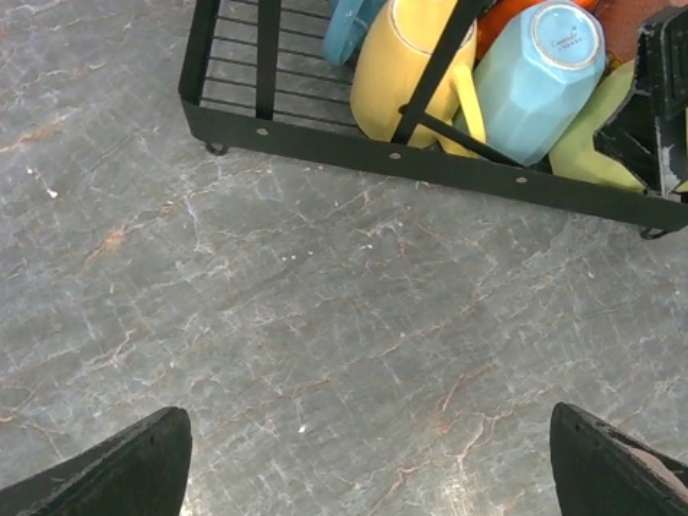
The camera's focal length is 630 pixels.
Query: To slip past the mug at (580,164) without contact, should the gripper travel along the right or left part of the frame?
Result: left
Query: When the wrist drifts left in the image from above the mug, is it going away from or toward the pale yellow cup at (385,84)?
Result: toward
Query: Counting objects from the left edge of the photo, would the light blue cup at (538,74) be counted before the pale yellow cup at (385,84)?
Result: no
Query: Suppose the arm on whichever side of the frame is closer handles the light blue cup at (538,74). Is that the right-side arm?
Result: yes
